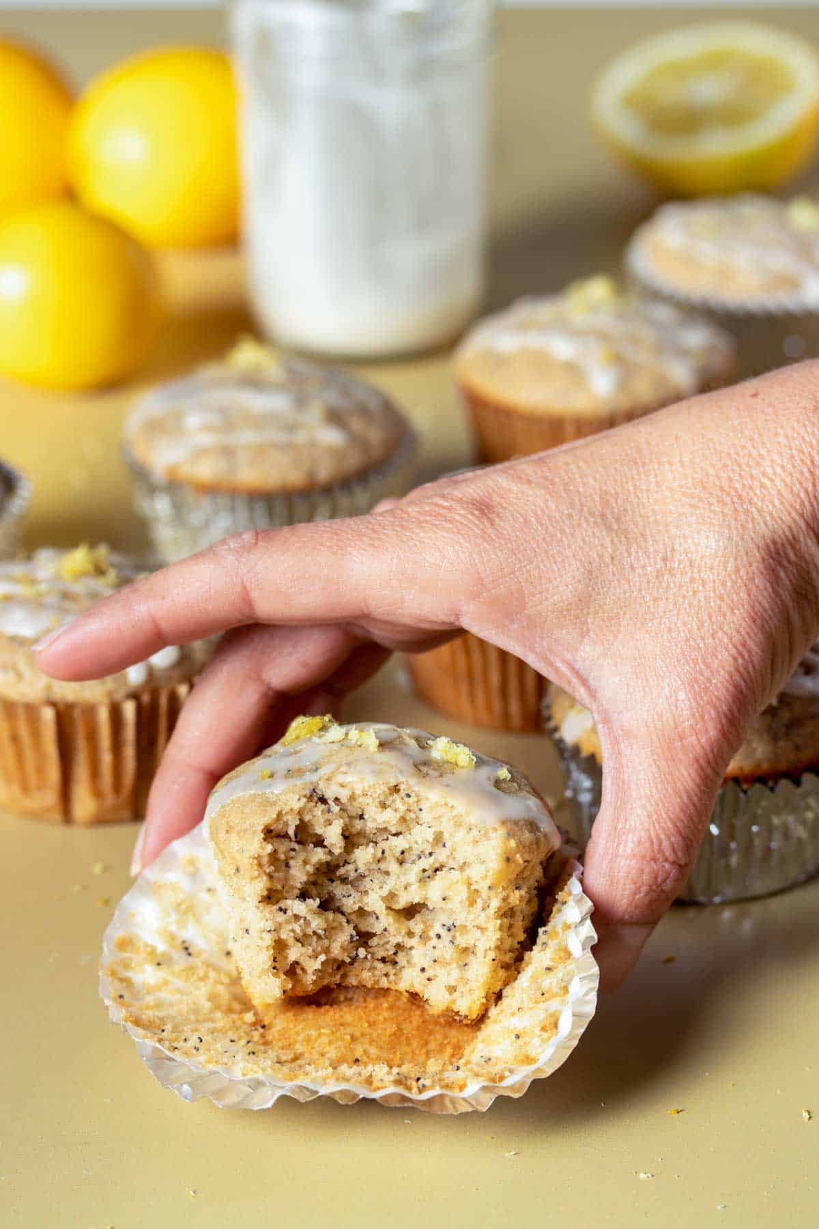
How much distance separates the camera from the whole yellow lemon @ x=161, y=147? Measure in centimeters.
80.2 cm

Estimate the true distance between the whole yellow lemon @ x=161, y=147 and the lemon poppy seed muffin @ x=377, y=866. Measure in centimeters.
38.1 cm

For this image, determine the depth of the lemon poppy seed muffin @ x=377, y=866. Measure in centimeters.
49.2 cm

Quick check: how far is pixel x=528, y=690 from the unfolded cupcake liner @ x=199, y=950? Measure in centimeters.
13.1 cm

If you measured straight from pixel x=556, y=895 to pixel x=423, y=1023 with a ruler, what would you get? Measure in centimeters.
3.7 cm

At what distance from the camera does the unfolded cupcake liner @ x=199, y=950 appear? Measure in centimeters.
49.8 cm

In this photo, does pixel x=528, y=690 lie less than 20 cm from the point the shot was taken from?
no

